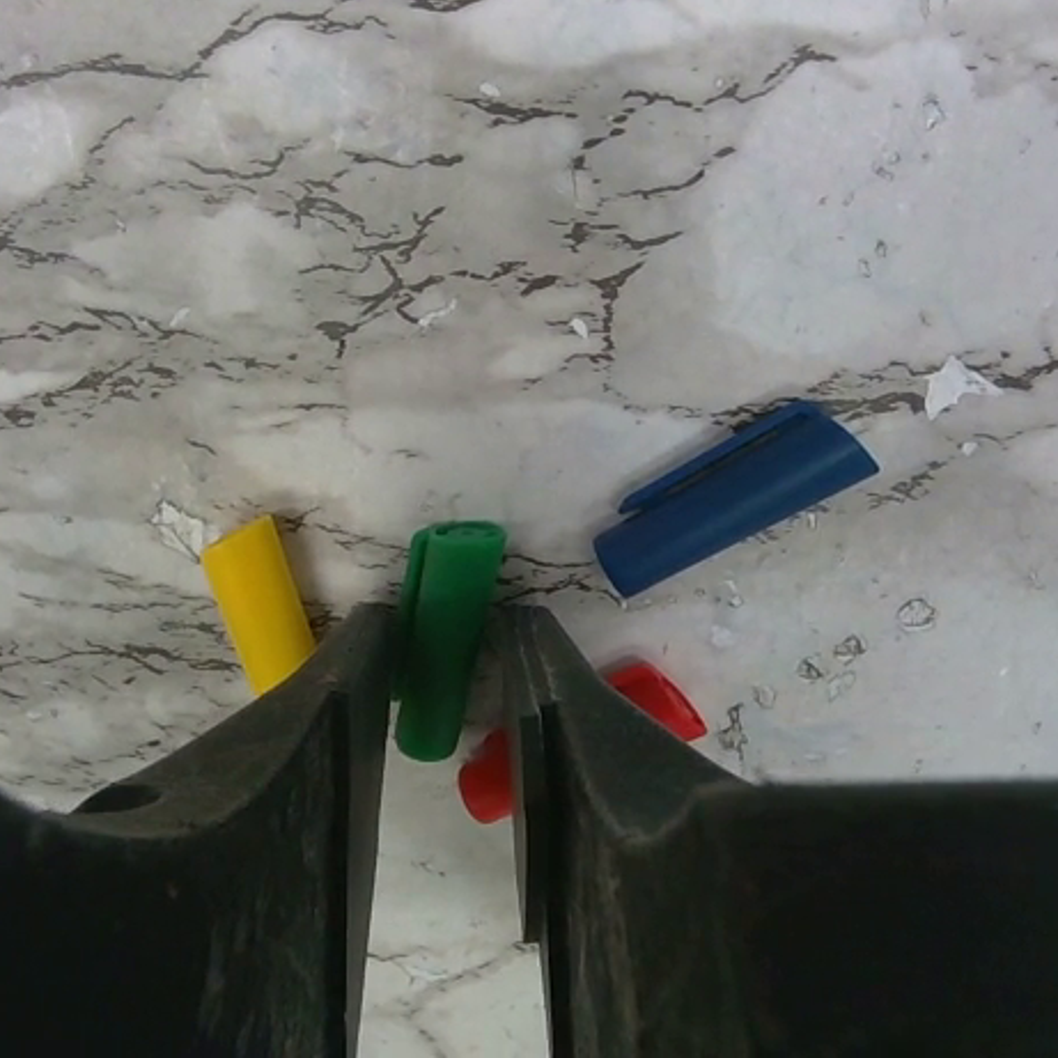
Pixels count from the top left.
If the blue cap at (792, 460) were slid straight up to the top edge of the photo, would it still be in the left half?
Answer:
No.
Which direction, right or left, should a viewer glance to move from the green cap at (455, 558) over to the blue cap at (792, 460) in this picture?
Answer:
Right.
